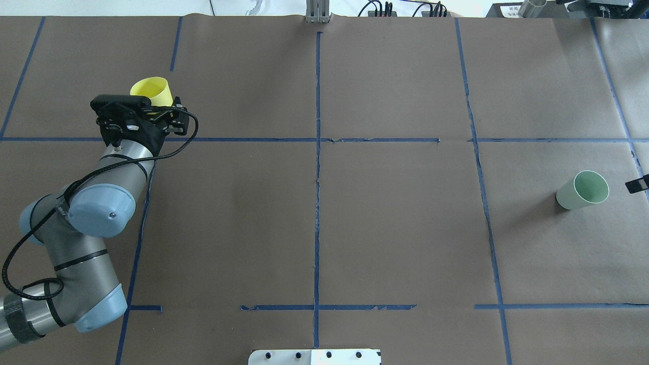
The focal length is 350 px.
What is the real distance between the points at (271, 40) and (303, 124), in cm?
29.3
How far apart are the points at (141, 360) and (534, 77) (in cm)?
117.2
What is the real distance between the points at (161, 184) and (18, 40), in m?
0.630
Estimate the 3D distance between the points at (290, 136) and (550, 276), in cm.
68.2
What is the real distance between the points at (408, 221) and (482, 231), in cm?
17.1
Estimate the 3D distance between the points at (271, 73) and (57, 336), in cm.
77.3
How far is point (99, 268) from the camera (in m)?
0.552
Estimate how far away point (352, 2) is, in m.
1.197
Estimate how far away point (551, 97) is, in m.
0.943
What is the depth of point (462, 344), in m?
0.733
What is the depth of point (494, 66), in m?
0.981
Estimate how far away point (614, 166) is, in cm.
88.3
